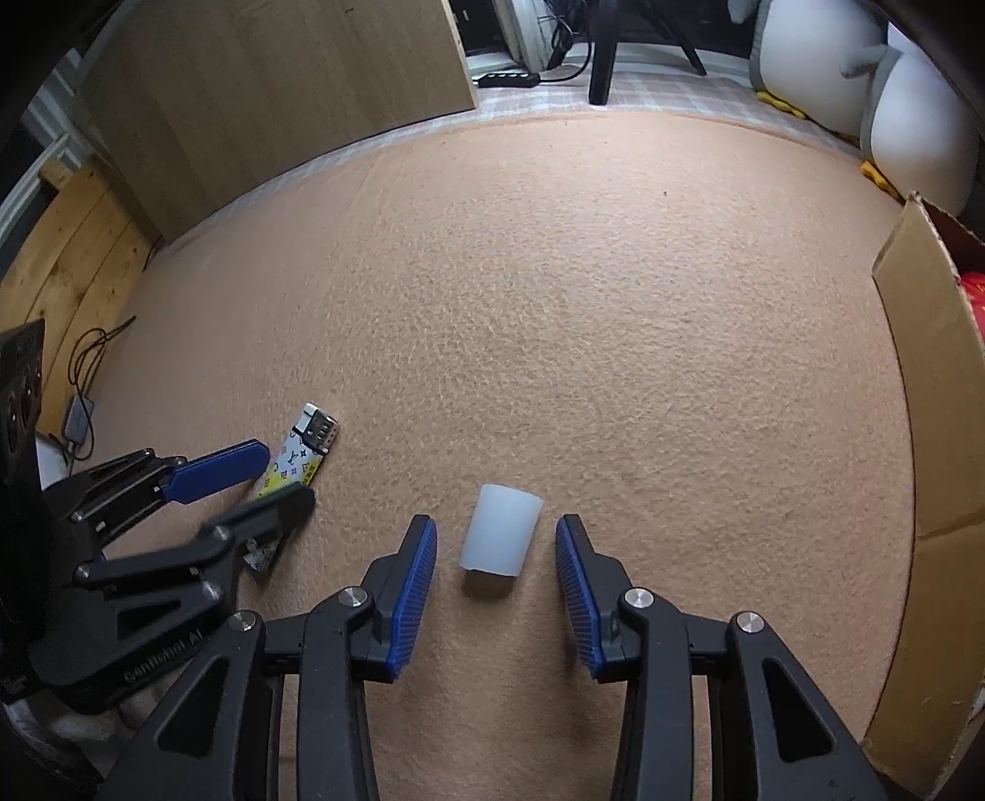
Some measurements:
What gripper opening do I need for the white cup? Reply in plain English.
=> Something like 2.0 cm.
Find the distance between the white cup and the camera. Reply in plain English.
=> Its depth is about 11.6 cm.
